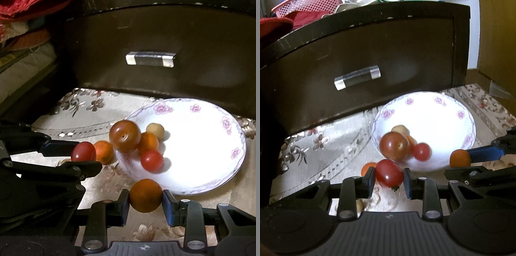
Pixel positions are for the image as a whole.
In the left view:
From this vantage point, how far off is the small pale fruit @ (155, 130)? Reply in plain English. Answer: Maybe 25.0 centimeters.
Hey, how wide's the large brownish-red tomato @ (124, 136)? Reply in plain English. Answer: Best guess: 4.0 centimeters.
Tell me how wide the small red tomato @ (151, 161) is. Reply in plain English. Answer: Roughly 2.9 centimeters.
Can you see whether the orange fruit @ (145, 195) or the large brownish-red tomato @ (124, 136) is farther from the camera? Reply in plain English. Answer: That's the large brownish-red tomato.
I'm trying to tell which is farther from the camera, the white floral plate @ (211, 126) or the small red tomato @ (151, 161). Reply in plain English. Answer: The more distant is the white floral plate.
